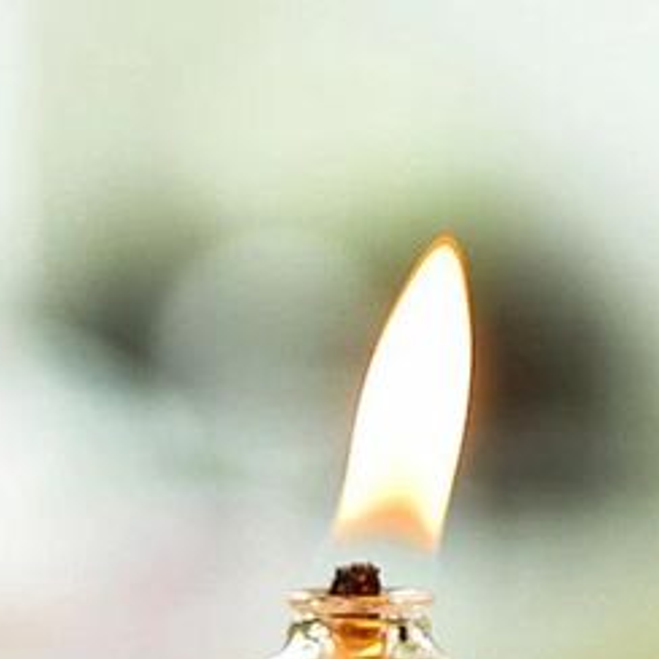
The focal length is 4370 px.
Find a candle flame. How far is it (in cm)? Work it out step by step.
Location: (411, 409)
Edges: (384, 536), (449, 239)
Size in the image = √((449 − 384)² + (536 − 239)²) = 304 px
True size ≈ 3.1 cm
Distance from the camera = focal length × true size ÷ size in the image = 4370 × 3.1 ÷ 304 = 44.6 cm
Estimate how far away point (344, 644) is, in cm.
42.9
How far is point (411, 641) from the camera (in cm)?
43.3
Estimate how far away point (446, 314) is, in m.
0.44
